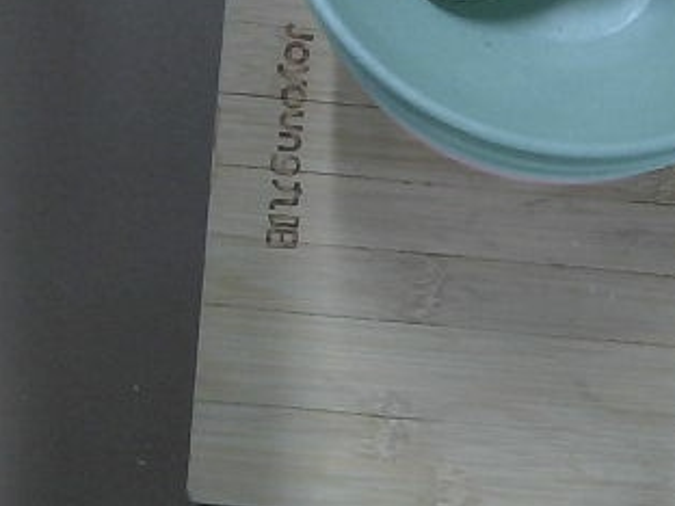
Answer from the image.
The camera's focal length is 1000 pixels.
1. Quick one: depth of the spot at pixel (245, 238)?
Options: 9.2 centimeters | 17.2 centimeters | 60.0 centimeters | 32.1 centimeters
32.1 centimeters
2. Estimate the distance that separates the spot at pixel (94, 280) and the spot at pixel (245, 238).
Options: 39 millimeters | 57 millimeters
57 millimeters
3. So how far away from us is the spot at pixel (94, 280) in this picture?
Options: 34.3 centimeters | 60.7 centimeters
34.3 centimeters
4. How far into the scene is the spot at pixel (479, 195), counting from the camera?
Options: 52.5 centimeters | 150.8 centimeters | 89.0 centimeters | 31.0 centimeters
31.0 centimeters
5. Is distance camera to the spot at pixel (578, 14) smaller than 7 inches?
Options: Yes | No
No
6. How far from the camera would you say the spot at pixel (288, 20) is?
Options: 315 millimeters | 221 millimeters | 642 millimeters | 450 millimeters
315 millimeters
